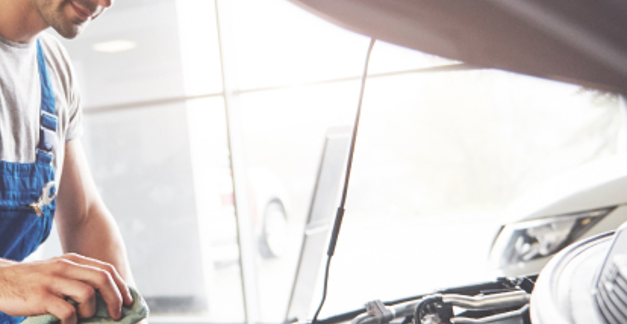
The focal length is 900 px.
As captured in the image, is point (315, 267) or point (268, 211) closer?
point (315, 267)

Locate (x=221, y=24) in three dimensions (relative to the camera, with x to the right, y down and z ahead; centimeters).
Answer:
(-59, -88, 572)

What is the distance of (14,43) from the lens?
157cm

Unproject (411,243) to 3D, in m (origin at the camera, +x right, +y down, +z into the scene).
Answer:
(0.70, 0.60, 6.76)

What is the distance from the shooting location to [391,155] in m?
5.94

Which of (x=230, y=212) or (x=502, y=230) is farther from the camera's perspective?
(x=230, y=212)

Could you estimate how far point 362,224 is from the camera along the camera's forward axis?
6940mm

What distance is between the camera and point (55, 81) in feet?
5.63

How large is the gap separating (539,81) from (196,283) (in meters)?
5.55

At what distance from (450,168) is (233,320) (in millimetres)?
3017

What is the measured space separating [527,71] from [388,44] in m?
0.16

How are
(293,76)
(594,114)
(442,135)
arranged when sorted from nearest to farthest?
(594,114), (442,135), (293,76)

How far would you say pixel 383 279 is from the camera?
21.3 feet

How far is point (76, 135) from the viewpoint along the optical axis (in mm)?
1826

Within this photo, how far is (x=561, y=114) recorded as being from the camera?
98 centimetres

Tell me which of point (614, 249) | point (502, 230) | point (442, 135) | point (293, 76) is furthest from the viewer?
point (293, 76)

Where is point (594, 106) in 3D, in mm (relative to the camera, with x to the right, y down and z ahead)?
(259, -51, 887)

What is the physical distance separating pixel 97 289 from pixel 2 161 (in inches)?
21.2

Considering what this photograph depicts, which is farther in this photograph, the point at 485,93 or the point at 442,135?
the point at 442,135

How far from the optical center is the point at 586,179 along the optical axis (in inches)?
125

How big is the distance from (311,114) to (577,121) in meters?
4.84

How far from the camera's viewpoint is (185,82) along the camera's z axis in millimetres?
6067

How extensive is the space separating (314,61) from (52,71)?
0.56 meters
